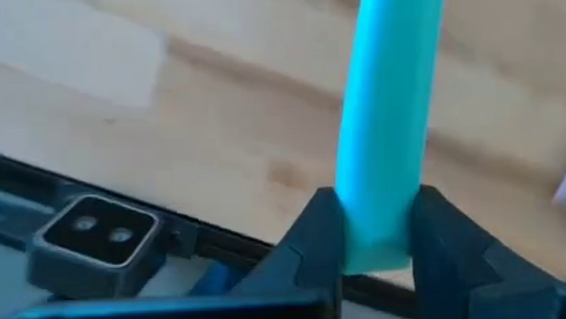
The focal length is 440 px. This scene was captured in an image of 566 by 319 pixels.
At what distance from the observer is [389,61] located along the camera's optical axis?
92mm

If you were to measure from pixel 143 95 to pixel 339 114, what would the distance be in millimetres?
101

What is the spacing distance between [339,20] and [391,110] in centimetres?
12.8

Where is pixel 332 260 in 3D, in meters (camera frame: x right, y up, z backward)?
(0.008, -0.016, -0.073)

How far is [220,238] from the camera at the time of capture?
0.258m

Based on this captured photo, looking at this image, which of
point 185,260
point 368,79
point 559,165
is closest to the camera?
point 368,79

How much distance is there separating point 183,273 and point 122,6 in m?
0.148

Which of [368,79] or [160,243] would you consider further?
[160,243]

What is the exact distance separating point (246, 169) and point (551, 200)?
0.548ft

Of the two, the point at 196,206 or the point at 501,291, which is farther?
the point at 196,206

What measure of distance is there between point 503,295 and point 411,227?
4.0 centimetres

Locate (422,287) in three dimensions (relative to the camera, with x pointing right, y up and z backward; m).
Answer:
(0.030, -0.027, -0.093)

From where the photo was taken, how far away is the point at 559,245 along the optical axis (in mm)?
233

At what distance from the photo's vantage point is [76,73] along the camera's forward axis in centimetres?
23.6

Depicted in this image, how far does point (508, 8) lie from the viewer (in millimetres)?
194

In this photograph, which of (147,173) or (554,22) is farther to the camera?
(147,173)

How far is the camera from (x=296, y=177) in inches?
9.45

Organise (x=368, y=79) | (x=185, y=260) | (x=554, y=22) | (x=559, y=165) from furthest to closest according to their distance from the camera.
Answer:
(x=185, y=260)
(x=559, y=165)
(x=554, y=22)
(x=368, y=79)

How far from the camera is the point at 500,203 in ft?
0.753

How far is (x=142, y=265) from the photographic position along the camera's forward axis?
0.733 ft

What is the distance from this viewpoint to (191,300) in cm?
3.9

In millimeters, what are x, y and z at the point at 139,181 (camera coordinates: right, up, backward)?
(-77, -12, -254)

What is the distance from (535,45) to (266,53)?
5.19 inches
